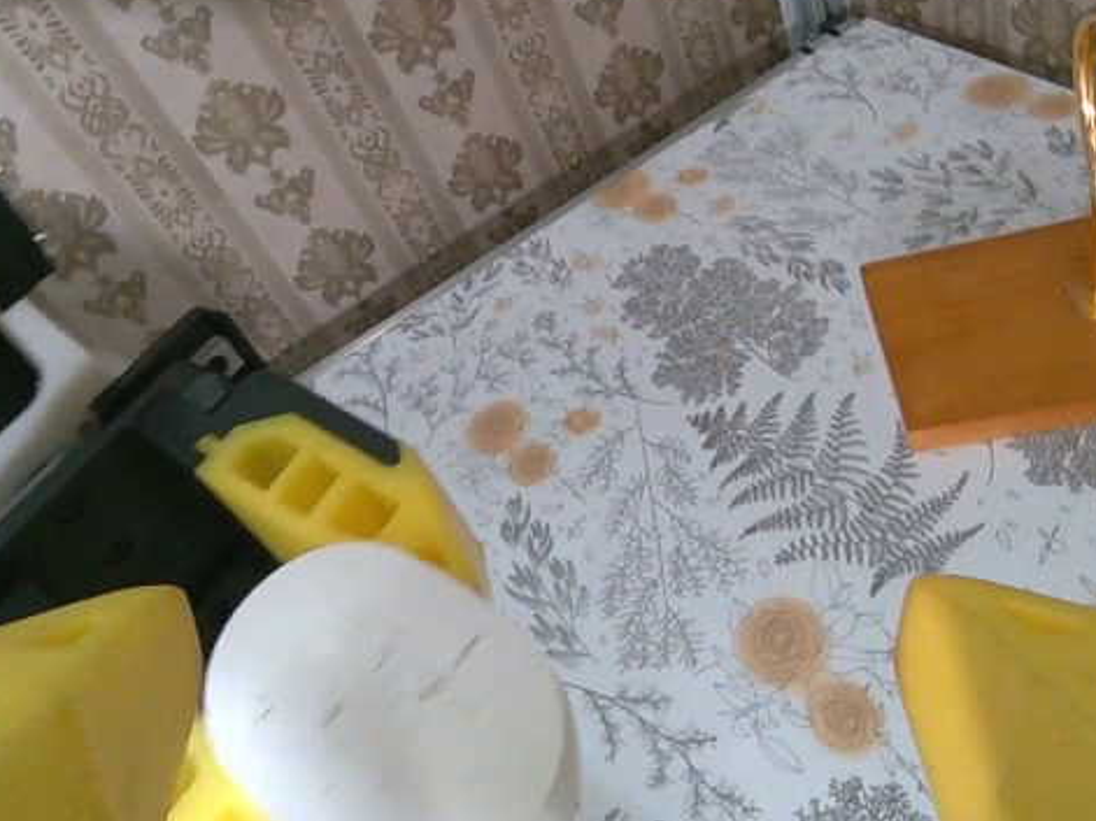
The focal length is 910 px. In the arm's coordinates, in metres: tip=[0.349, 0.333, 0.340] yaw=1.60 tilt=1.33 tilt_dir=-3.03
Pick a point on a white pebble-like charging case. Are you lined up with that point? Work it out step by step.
White pebble-like charging case: pixel (387, 701)
Where the gripper would land if lowered vertically: below the image
Offset right in the image ~ -0.034 m
Offset up in the image ~ 0.010 m
Image right, in the arm's axes = (cos(yaw), sin(yaw)) = (cos(1.60), sin(1.60)) = (-0.029, 1.000)
Image up, in the arm's axes = (-sin(yaw), cos(yaw)) = (-1.000, -0.029)
Move = offset right * image right + offset up * image up = -0.034 * (-0.029, 1.000) + 0.010 * (-1.000, -0.029) = (-0.009, -0.034) m
New position = tip + move = (0.349, 0.333) + (-0.009, -0.034) = (0.340, 0.299) m
Length of the move = sqrt((-0.009)**2 + (-0.034)**2) = 0.035 m
Lined up (within 0.02 m)? 0.035 >= 0.02, so no
